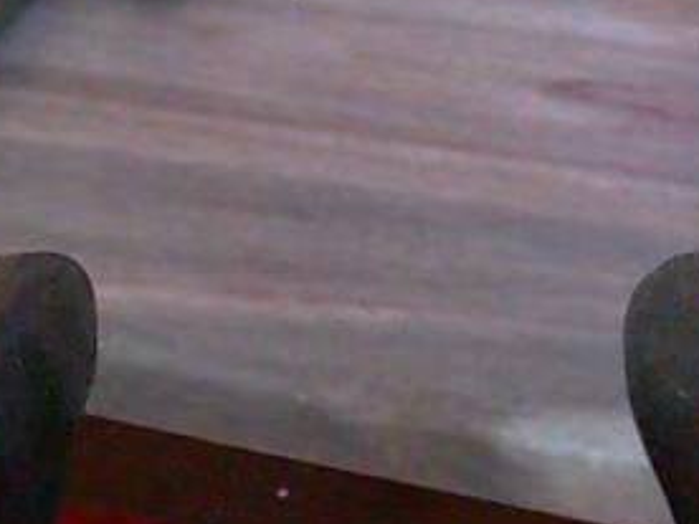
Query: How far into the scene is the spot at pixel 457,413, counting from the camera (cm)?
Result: about 15.8 cm
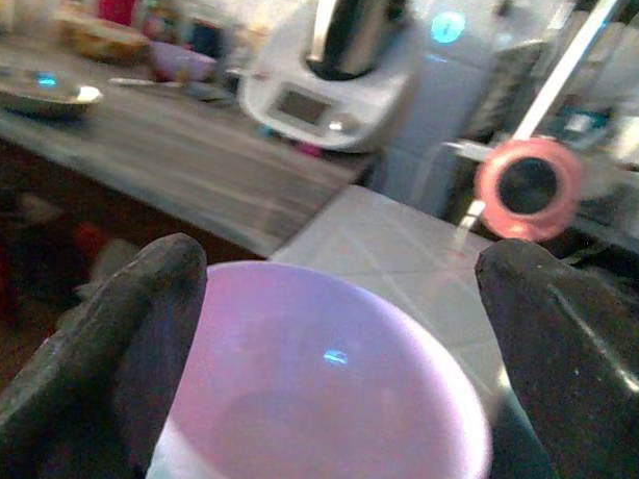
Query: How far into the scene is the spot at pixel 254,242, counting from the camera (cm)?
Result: about 40.4 cm
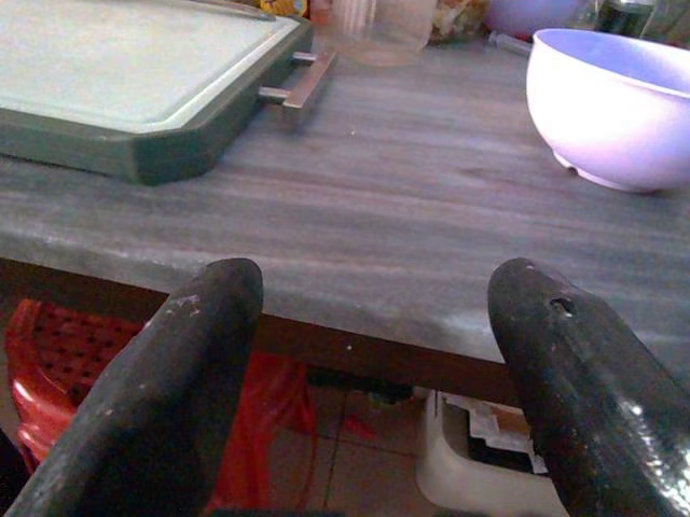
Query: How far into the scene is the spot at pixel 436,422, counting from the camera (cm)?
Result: about 71.3 cm
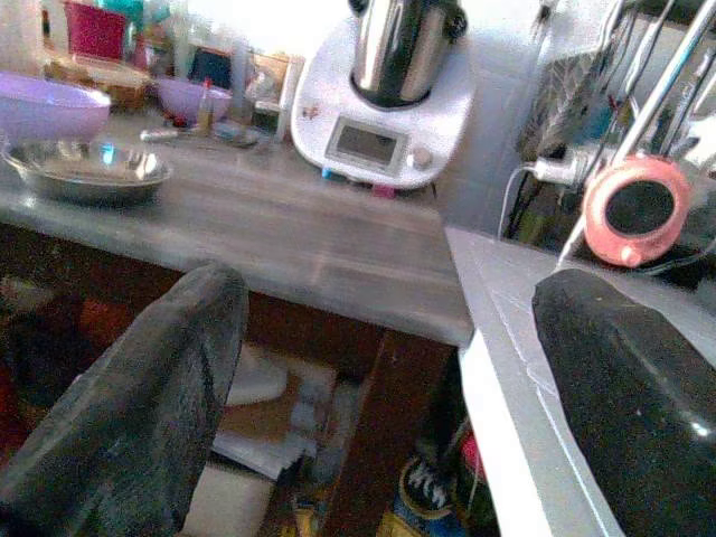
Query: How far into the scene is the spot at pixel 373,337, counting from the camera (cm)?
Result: about 39.0 cm
